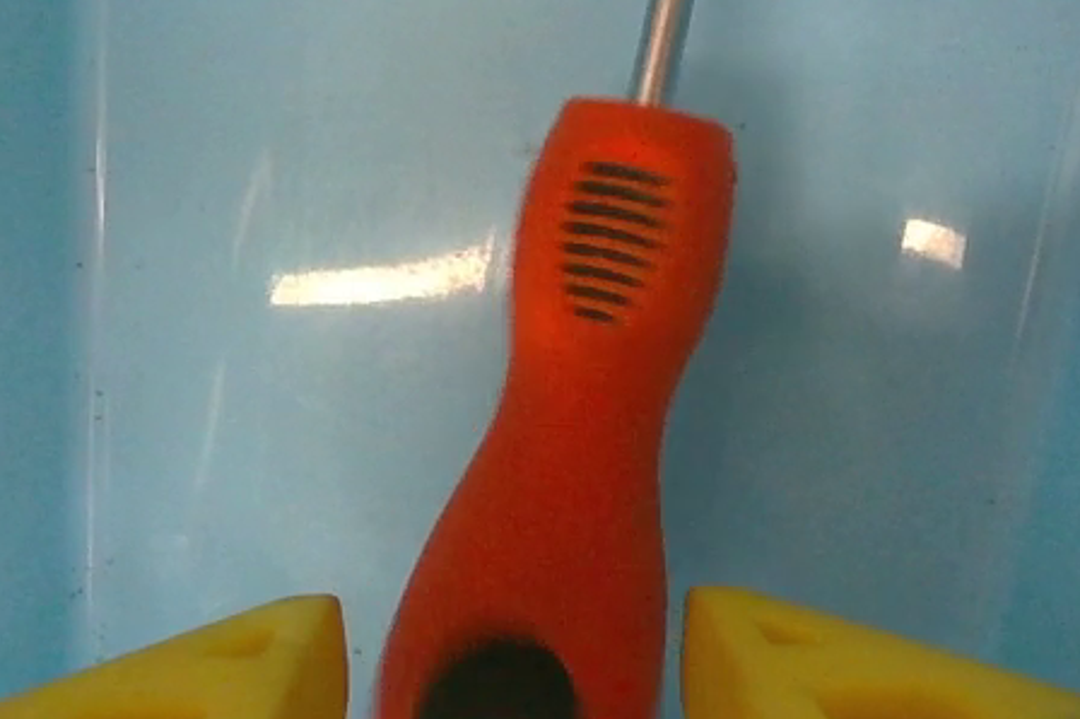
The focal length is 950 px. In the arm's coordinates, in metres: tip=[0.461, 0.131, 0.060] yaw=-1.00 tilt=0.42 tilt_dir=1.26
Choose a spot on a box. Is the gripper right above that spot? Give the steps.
Box: at (206, 61)
Spot straight below the gripper: (515, 635)
Error right in the image ≈ -0.057 m
Error up in the image ≈ 0.061 m
Image right, in the arm's axes = (cos(yaw), sin(yaw)) = (cos(-1.00), sin(-1.00)) = (0.540, -0.841)
Image up, in the arm's axes = (-sin(yaw), cos(yaw)) = (0.841, 0.540)
Move = error right × image right + error up × image up = -0.057 × (0.540, -0.841) + 0.061 × (0.841, 0.540) = (0.021, 0.081) m
Goal = tip + move = (0.461, 0.131) + (0.021, 0.081) = (0.482, 0.212) m
Length of the move = √(0.021² + 0.081²) = 0.084 m
Lined up (within 0.02 m)? 0.084 ≥ 0.02, so no
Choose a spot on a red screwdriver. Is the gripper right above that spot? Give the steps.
Red screwdriver: at (570, 423)
Spot straight below the gripper: (515, 635)
Error right in the image ≈ 0.005 m
Error up in the image ≈ 0.021 m
Image right, in the arm's axes = (cos(yaw), sin(yaw)) = (cos(-1.00), sin(-1.00)) = (0.540, -0.841)
Image up, in the arm's axes = (-sin(yaw), cos(yaw)) = (0.841, 0.540)
Move = error right × image right + error up × image up = 0.005 × (0.540, -0.841) + 0.021 × (0.841, 0.540) = (0.020, 0.007) m
Goal = tip + move = (0.461, 0.131) + (0.020, 0.007) = (0.481, 0.138) m
Length of the move = √(0.020² + 0.007²) = 0.021 m
Lined up (within 0.02 m)? 0.021 ≥ 0.02, so no
